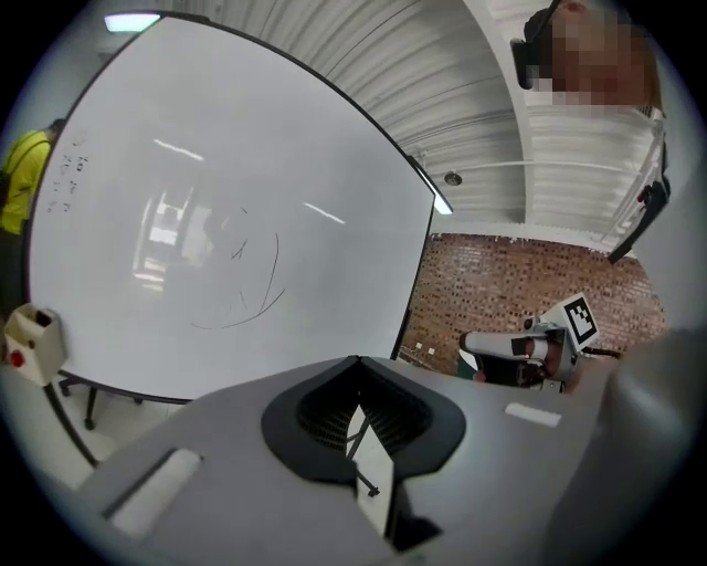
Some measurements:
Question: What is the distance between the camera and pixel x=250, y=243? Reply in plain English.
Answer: It's about 0.30 metres away.

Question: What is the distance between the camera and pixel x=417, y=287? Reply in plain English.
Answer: It's about 3.00 metres away.

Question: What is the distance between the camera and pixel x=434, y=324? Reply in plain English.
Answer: It's about 2.59 metres away.

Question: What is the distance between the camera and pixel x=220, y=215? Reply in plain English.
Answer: It's about 0.25 metres away.

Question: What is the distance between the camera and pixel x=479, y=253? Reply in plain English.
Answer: It's about 2.27 metres away.

